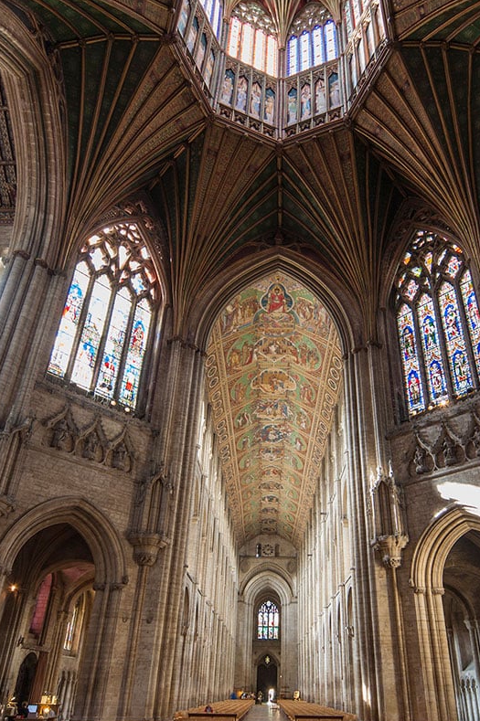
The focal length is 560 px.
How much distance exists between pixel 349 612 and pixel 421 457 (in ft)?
28.0

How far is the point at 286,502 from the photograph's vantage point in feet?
145

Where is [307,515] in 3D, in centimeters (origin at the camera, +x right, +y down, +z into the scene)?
(513, 1161, 4223)

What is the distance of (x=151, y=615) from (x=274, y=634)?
43749 millimetres

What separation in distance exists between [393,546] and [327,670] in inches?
705

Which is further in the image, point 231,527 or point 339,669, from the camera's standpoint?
point 231,527

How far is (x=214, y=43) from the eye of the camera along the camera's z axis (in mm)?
20961

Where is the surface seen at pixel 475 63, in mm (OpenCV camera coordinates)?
(7168, -9034, 16381)

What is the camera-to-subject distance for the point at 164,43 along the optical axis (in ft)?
56.0

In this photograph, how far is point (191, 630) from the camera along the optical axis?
80.1 ft

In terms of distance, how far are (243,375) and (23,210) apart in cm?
1582

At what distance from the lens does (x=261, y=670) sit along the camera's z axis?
5427cm

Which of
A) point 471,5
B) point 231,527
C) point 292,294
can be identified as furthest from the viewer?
point 231,527

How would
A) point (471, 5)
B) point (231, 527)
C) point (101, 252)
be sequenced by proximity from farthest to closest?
point (231, 527), point (101, 252), point (471, 5)

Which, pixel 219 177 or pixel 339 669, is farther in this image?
pixel 339 669

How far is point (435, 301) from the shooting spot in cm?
1869

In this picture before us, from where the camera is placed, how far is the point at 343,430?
2415 cm

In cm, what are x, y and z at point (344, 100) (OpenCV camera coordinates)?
(375, -934, 1971)

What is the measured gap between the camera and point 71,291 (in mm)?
17829

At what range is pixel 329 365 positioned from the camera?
28021 millimetres

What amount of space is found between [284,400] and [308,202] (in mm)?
13914

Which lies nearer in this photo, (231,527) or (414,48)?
(414,48)

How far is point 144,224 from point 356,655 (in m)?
15.6
